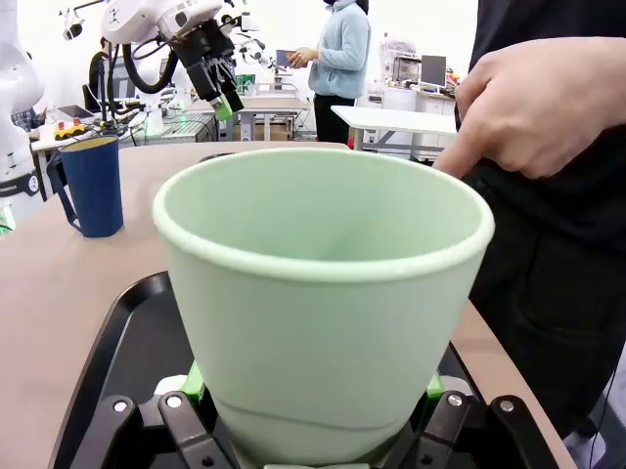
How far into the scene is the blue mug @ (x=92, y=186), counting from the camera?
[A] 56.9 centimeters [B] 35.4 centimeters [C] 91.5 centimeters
B
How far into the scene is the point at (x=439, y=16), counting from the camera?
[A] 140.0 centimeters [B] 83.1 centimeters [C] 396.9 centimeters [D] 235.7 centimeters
C
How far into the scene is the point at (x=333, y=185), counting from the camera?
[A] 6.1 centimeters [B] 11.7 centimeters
B
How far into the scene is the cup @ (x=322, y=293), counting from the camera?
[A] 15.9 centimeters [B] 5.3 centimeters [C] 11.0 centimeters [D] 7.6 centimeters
B
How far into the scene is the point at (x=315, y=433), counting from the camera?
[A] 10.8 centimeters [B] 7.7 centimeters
B
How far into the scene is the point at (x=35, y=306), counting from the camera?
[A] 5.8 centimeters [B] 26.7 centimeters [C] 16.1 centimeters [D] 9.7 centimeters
B
